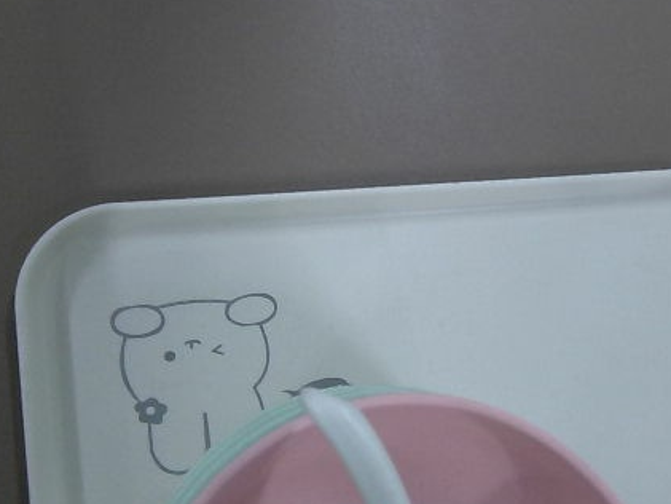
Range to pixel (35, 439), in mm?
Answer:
265 mm
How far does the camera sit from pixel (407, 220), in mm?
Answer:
309 mm
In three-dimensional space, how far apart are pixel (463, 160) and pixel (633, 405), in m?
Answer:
0.130 m
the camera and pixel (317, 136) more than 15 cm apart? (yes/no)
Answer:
yes
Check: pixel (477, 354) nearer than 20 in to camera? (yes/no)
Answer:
yes
